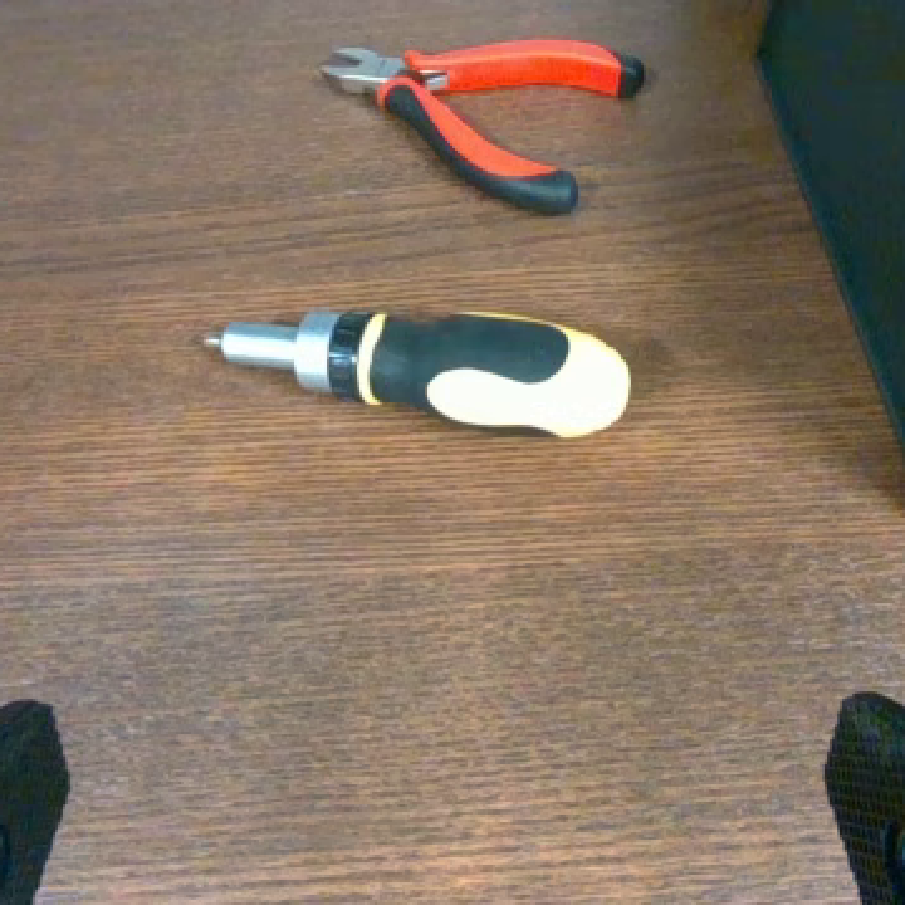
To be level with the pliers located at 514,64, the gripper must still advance 24.0 cm.
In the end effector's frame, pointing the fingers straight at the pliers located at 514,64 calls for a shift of 2.1 cm to the right and 7.0 cm up.
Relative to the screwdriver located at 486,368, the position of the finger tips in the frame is lower.
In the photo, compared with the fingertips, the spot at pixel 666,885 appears lower.
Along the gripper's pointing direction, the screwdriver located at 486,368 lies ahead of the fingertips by 11.6 cm.
